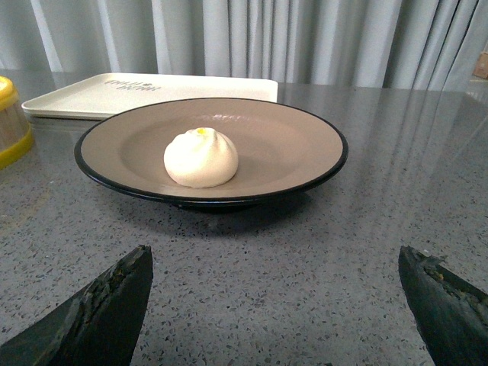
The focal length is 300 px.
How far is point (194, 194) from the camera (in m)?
0.183
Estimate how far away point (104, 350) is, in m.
0.073
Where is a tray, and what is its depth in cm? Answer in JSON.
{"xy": [92, 95], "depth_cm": 56.3}
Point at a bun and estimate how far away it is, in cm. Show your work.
Position in the image: (201, 158)
Edge pixels: (163, 157), (237, 157)
Size in pixels = 237 - 163 = 74 px
Physical size: about 5.7 cm
Distance from the camera = focal length * physical size / size in pixels = 300 * 5.7 / 74 = 23.1 cm
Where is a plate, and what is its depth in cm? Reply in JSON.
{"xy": [290, 145], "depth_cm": 29.1}
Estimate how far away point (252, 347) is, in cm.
14.9
